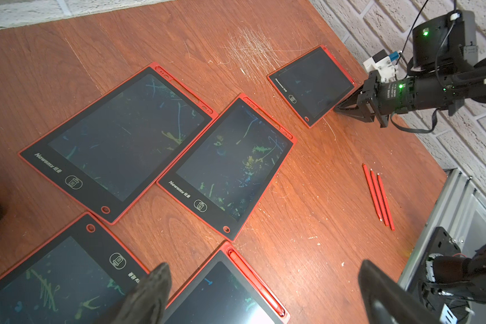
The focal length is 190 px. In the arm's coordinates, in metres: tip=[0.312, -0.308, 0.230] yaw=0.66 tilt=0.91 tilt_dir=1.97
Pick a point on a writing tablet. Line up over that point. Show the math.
Writing tablet: pixel (103, 156)
Spot straight below the gripper: (221, 251)
Offset right in the image ≈ -0.176 m
Offset up in the image ≈ 0.116 m
Image right, in the arm's axes = (cos(yaw), sin(yaw)) = (cos(0.66), sin(0.66)) = (0.790, 0.613)
Image up, in the arm's axes = (-sin(yaw), cos(yaw)) = (-0.613, 0.790)
Move = offset right × image right + offset up × image up = -0.176 × (0.790, 0.613) + 0.116 × (-0.613, 0.790) = (-0.210, -0.016) m
New position = tip + move = (0.312, -0.308) + (-0.210, -0.016) = (0.102, -0.324) m
Distance to move = √((-0.210)² + (-0.016)²) = 0.211 m
Lined up already (within 0.02 m)? 0.211 ≥ 0.02, so no
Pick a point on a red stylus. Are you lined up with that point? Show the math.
Red stylus: pixel (380, 179)
Spot straight below the gripper: (221, 251)
Offset right in the image ≈ 0.337 m
Offset up in the image ≈ 0.132 m
Image right, in the arm's axes = (cos(yaw), sin(yaw)) = (cos(0.66), sin(0.66)) = (0.790, 0.613)
Image up, in the arm's axes = (-sin(yaw), cos(yaw)) = (-0.613, 0.790)
Move = offset right × image right + offset up × image up = 0.337 × (0.790, 0.613) + 0.132 × (-0.613, 0.790) = (0.185, 0.311) m
New position = tip + move = (0.312, -0.308) + (0.185, 0.311) = (0.497, 0.003) m
Distance to move = √(0.185² + 0.311²) = 0.362 m
Lined up (within 0.02 m)? 0.362 ≥ 0.02, so no
